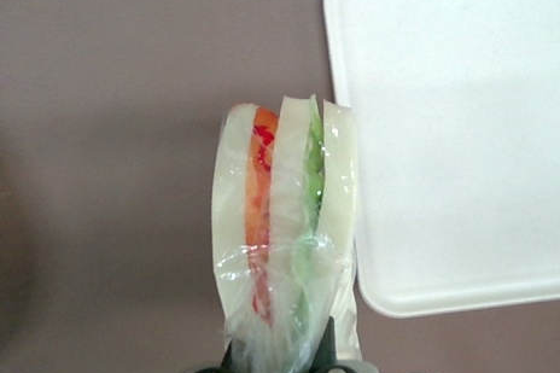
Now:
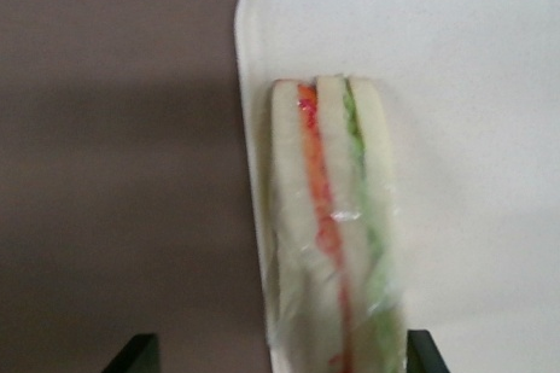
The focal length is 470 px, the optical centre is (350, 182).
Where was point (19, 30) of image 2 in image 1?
[175, 19]
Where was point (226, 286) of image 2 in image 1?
hidden
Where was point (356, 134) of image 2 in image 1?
moved
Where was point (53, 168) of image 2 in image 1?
[196, 116]
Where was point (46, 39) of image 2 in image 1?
[192, 24]
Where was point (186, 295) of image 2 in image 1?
hidden
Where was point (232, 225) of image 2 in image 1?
hidden
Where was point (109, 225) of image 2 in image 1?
hidden
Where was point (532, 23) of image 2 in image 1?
out of view
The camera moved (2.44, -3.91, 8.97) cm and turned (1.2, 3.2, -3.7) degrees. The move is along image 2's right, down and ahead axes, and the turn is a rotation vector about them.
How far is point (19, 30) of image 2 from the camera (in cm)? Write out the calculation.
In image 1: (175, 19)
Lens distortion: small
Without the rotation = (175, 19) rotated by (-1.2, -3.2, 3.7) degrees = (157, 15)
Parallax in x = 157 - 19 = 138 px
Pixels from centre = 157 - 350 = -193 px
Depth = (focal length * move right - pixels from centre * move ahead) / parallax = (470 * 2.44 - (-193) * 8.97) / 138 = (1146.8 - (-1731.21)) / 138 = 2878.01 / 138 = 20.9 cm
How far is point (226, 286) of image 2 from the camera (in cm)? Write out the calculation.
In image 1: hidden, so can't triangulate
Estimated depth ~ 25.3 cm
